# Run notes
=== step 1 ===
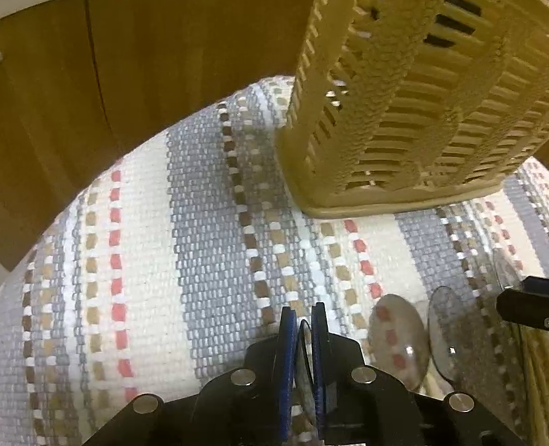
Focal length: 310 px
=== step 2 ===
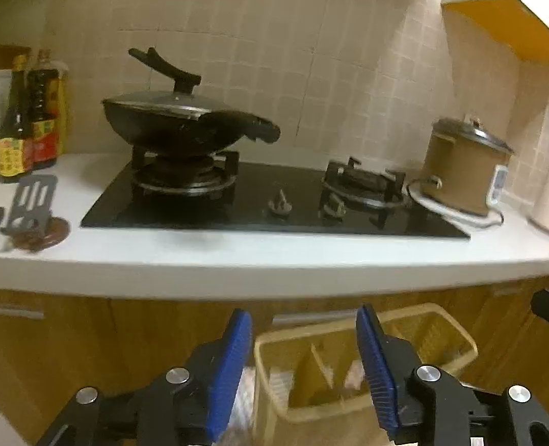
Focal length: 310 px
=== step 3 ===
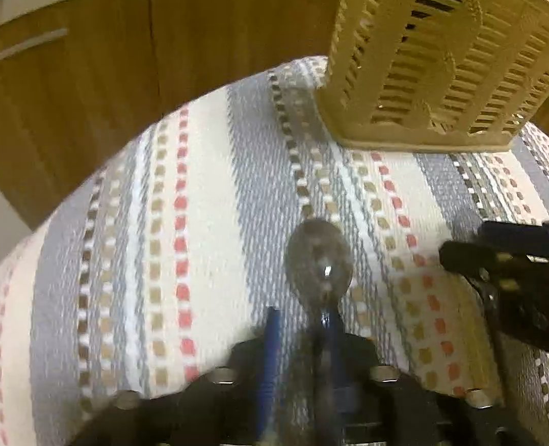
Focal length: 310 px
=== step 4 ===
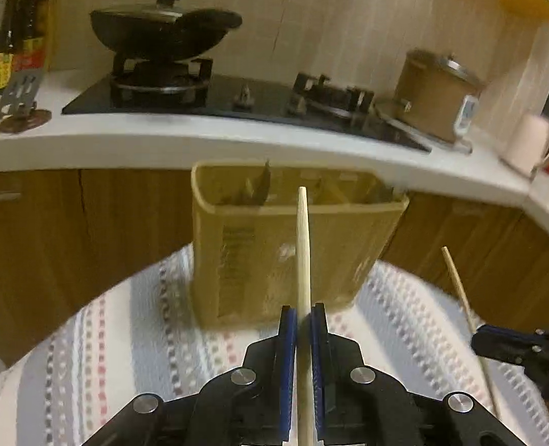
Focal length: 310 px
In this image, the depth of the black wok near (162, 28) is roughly 0.445 m.
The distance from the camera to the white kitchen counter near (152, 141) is 0.381 m.
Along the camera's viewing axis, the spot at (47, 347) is 0.230 m out.
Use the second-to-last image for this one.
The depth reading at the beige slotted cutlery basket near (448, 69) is 0.149 m.
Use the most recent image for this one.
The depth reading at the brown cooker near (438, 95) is 0.748 m.
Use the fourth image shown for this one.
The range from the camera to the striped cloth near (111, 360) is 0.242 m.
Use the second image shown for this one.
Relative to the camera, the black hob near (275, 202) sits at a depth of 0.523 m.
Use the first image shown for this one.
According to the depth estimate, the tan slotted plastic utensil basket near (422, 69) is 0.092 m from the camera.
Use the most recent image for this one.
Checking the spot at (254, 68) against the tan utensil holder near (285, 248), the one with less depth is the tan utensil holder near (285, 248).
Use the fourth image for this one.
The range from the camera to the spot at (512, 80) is 0.971 m.
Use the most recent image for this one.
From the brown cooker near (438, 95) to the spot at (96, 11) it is 0.862 m.
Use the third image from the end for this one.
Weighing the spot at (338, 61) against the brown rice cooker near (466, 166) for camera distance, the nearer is the brown rice cooker near (466, 166).
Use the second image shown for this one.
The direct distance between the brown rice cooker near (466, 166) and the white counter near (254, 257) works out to 0.674 m.
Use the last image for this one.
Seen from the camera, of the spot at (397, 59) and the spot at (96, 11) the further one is the spot at (397, 59).
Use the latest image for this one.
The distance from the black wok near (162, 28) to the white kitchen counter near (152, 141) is 0.240 m.
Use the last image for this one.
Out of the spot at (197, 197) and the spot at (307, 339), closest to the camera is the spot at (307, 339).
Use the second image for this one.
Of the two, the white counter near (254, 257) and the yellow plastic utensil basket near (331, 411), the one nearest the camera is the yellow plastic utensil basket.
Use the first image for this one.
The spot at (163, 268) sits 0.144 m from the camera.
